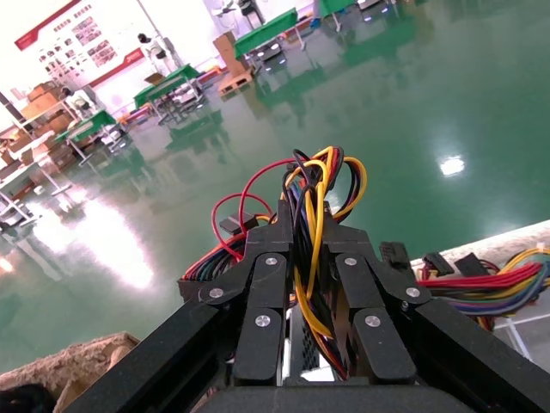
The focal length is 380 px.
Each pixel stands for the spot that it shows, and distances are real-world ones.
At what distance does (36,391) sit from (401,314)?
1.417 ft

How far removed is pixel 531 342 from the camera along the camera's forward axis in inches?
13.65

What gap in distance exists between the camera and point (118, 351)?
0.345 m

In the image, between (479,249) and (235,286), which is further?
(479,249)

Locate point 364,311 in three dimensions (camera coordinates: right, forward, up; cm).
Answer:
(2.2, 9.2, -2.6)

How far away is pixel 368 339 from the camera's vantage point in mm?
83

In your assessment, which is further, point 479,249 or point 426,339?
point 479,249

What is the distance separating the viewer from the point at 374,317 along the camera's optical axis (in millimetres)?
90

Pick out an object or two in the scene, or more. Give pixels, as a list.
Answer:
- wires [314,197]

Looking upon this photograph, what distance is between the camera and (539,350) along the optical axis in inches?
13.31

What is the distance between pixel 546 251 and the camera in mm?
278

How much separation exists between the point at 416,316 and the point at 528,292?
205 mm

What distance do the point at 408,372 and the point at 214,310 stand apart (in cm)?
4.7

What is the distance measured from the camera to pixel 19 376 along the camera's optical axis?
39.2 centimetres

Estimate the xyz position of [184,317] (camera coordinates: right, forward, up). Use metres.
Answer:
(-0.022, 0.092, -0.027)

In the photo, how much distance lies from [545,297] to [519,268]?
0.140 meters

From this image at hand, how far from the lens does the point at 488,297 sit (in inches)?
9.72

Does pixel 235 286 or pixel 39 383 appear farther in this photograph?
pixel 39 383
